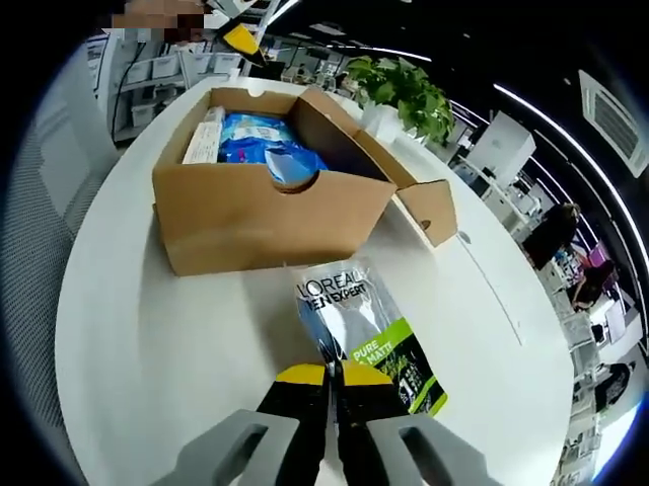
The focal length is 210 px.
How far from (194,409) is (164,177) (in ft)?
0.42

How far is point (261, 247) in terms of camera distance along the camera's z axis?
142 millimetres

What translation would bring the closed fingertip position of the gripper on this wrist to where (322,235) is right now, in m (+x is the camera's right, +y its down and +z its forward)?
(-0.018, -0.074, 0.030)

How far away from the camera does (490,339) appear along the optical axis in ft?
0.72

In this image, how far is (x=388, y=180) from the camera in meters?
0.15

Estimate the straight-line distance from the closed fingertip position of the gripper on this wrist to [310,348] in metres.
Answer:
0.03

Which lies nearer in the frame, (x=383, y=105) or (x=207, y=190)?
(x=207, y=190)

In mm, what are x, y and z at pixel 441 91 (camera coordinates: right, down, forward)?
(334, -519, 437)

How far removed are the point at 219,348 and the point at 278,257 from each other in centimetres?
8.0

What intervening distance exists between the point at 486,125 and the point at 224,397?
6.57m

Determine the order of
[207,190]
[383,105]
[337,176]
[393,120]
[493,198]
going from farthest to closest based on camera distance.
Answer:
[493,198]
[393,120]
[383,105]
[337,176]
[207,190]

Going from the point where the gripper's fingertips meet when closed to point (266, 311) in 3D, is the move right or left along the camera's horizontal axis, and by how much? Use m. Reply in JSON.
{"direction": "left", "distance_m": 0.059}

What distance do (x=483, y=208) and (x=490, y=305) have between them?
2.054 ft

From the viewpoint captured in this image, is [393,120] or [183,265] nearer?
[183,265]

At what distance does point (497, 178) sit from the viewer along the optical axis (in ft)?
12.15

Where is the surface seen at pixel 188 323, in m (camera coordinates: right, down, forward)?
(-0.096, 0.042, 0.115)

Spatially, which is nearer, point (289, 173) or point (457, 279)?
point (289, 173)

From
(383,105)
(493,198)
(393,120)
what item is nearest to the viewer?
(383,105)

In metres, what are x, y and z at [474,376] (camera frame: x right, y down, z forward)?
(0.156, 0.128, 0.173)

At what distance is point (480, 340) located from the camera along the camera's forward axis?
21.2 cm

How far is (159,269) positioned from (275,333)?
0.10m

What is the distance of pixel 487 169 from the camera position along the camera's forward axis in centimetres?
366.8

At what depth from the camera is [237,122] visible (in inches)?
10.36

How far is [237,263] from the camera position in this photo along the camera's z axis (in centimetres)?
14.7

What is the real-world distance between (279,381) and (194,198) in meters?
0.10

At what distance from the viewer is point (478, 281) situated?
11.64 inches

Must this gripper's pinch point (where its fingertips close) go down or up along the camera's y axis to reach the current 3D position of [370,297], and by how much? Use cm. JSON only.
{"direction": "up", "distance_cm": 3.2}
